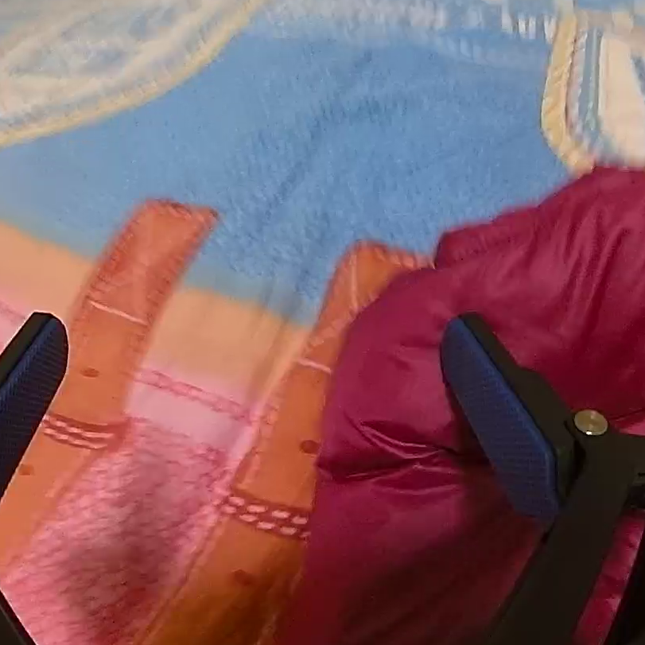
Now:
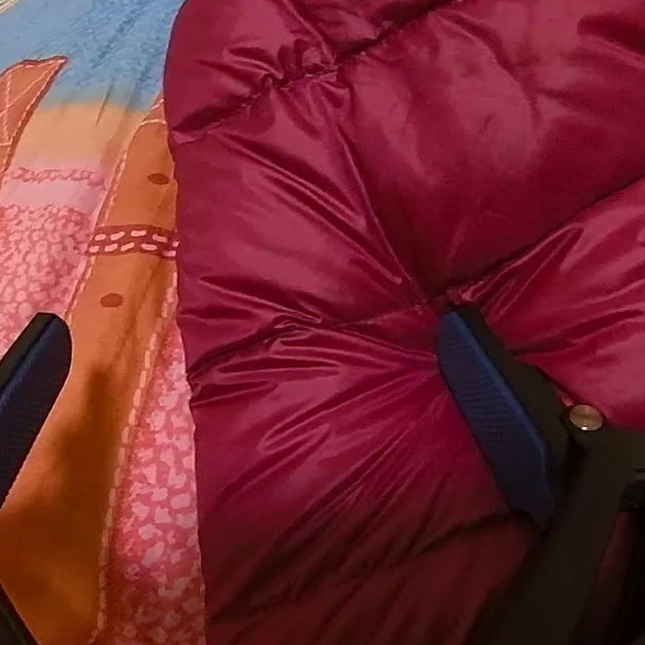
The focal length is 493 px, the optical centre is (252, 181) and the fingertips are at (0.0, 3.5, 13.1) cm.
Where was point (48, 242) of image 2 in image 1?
[182, 480]
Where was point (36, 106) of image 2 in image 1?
[178, 279]
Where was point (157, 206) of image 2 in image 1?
[302, 481]
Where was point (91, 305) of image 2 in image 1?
[220, 572]
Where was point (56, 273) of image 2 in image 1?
[185, 511]
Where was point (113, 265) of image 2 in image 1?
[248, 538]
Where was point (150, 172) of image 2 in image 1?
[301, 439]
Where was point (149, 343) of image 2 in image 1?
[270, 618]
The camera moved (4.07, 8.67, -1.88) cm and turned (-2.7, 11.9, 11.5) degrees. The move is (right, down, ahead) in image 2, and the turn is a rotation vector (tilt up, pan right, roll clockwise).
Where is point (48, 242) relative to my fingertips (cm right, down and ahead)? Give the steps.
In image 1: (182, 480)
Lens distortion: too large to triangulate
Depth by eye ≈ 17.3 cm
Right of the camera ≈ -7.6 cm
Down from the camera ≈ 2.3 cm
From the fingertips = (right, down, depth) - fingertips = (-7.6, 2.3, 17.3) - (0.0, 3.5, 13.1) = (-7.6, -1.2, 4.2) cm
Between the fingers? no
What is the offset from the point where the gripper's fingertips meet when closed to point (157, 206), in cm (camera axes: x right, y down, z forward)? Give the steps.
In image 1: (302, 481)
Lens distortion: too large to triangulate
Depth by eye ≈ 17.7 cm
Right of the camera = (x - centre x) · depth / focal length = (157 - 252) · 17.7 / 493 = -3.4 cm
Down from the camera = (y - centre y) · depth / focal length = (206 - 181) · 17.7 / 493 = 0.9 cm
From the fingertips = (right, down, depth) - fingertips = (-3.4, 0.9, 17.7) - (0.0, 3.5, 13.1) = (-3.4, -2.6, 4.6) cm
Between the fingers? no
